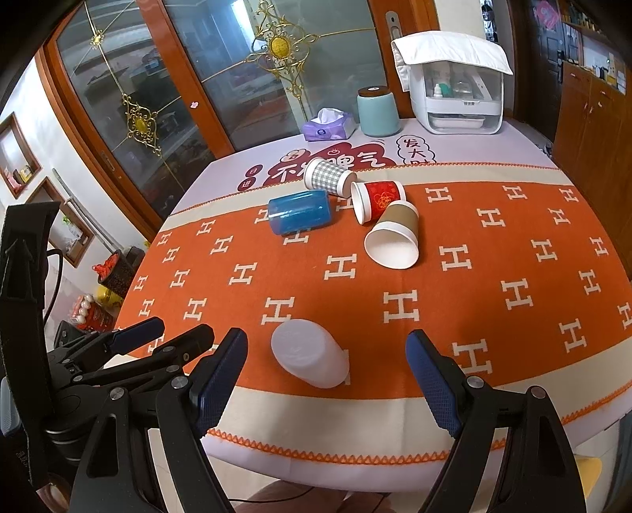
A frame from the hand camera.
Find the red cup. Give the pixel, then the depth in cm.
(x=378, y=200), 36.3 cm
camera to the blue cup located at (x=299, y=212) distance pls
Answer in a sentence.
The distance from the camera to the blue cup located at (x=299, y=212) comes out to 40.2 cm.
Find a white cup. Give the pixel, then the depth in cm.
(x=309, y=353), 20.9 cm
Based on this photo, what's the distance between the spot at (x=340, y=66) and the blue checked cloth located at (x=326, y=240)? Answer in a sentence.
This image doesn't seem to have a blue checked cloth in it.
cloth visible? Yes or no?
yes
